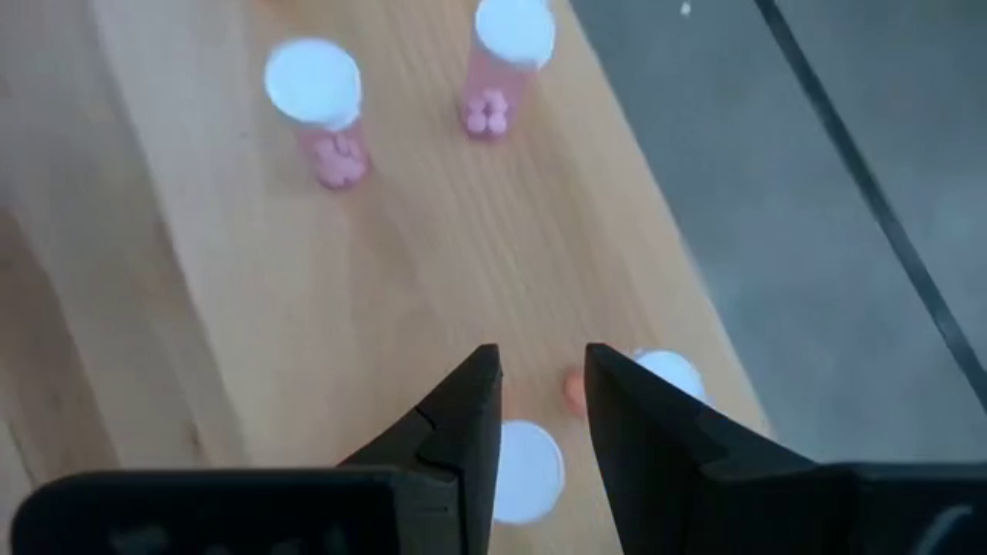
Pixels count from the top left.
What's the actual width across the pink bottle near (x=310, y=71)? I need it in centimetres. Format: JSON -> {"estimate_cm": 2.1}
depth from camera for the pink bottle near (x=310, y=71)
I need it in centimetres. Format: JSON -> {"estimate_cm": 14.1}
